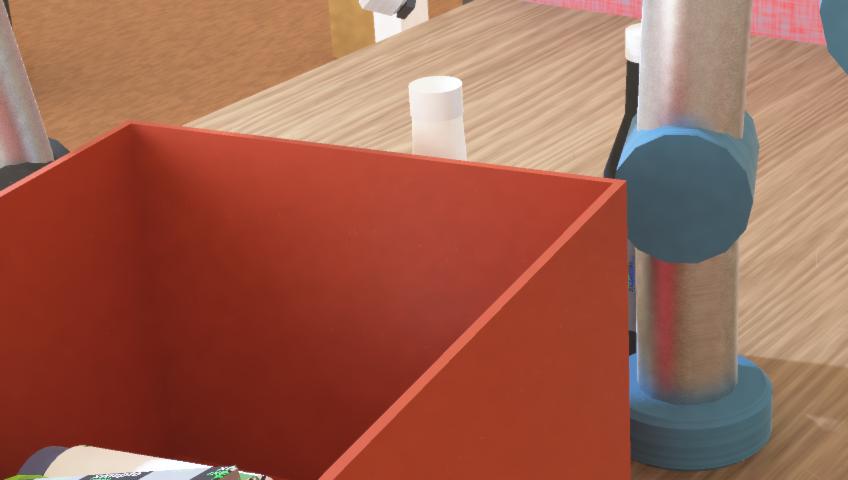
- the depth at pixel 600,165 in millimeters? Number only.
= 1450
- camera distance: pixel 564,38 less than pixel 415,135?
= no
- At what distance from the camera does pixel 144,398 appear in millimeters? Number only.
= 1002
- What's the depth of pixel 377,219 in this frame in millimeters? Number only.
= 902
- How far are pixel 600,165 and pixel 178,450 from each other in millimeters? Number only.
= 545
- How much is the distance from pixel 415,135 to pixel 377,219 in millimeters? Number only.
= 74
